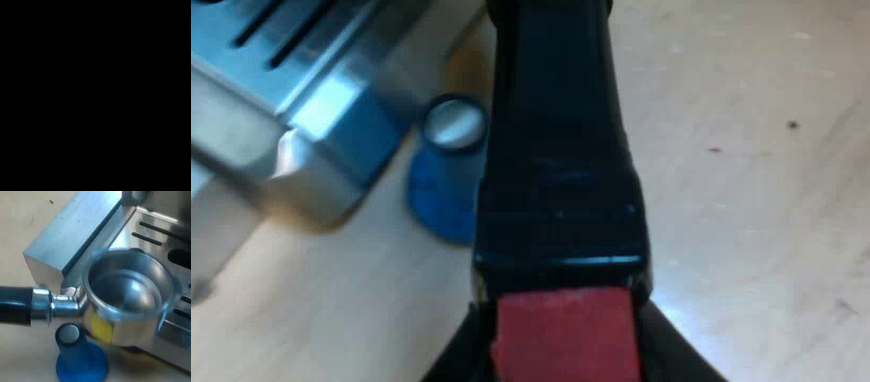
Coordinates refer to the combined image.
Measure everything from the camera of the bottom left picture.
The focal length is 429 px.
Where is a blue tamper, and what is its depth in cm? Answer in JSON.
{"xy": [80, 359], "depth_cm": 38.2}
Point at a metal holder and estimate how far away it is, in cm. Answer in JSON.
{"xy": [128, 295], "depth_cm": 30.2}
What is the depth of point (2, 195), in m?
0.570
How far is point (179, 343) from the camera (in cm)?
36.6
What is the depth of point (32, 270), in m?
0.463
